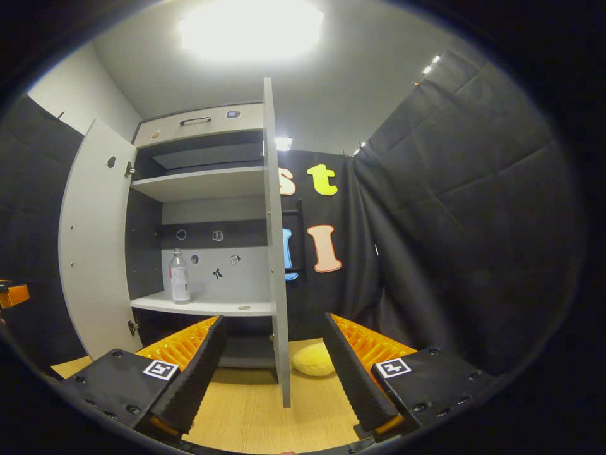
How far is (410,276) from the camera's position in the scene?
93.9 centimetres

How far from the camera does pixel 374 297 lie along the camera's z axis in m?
1.147

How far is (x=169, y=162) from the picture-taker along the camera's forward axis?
697 mm

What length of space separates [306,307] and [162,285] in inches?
30.56

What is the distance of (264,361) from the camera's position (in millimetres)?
473

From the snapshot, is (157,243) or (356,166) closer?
(157,243)

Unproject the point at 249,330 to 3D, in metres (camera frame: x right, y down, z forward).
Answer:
(-0.207, 0.480, 0.711)

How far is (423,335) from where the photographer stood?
746 millimetres

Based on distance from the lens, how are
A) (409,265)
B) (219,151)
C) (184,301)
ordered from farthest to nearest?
(409,265) → (219,151) → (184,301)

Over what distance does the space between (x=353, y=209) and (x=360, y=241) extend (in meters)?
0.243

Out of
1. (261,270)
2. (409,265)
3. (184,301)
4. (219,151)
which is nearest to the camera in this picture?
(184,301)

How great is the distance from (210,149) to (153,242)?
1.629ft

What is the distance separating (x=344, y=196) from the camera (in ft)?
4.497

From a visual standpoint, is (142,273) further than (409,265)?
No

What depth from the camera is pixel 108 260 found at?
371 millimetres

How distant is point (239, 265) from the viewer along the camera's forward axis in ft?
2.676

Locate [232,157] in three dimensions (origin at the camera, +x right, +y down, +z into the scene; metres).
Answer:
(-0.285, -0.339, 0.764)

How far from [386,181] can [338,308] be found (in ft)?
2.940

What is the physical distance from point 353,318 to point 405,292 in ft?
1.235

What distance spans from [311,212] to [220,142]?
29.32 inches

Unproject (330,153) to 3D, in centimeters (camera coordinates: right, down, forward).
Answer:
(23.2, -65.9, 149.3)

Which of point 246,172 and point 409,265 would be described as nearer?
point 246,172

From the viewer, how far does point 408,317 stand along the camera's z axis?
89.2 cm
